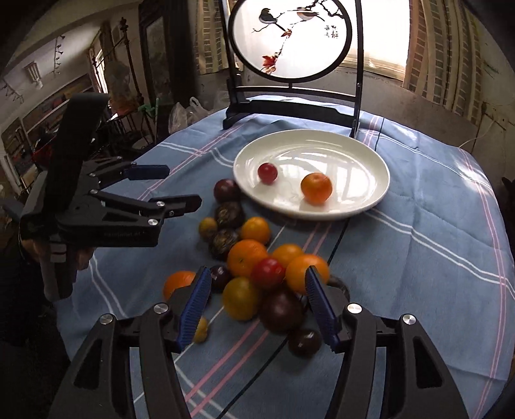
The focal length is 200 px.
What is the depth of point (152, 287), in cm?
20.4
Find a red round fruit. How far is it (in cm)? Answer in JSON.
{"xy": [267, 275], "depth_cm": 16.4}
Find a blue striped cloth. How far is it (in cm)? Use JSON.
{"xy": [397, 250], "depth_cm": 20.6}
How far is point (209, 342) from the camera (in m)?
0.161
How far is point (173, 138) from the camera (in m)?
0.483
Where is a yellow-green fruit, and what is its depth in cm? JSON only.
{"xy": [201, 335], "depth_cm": 15.5}
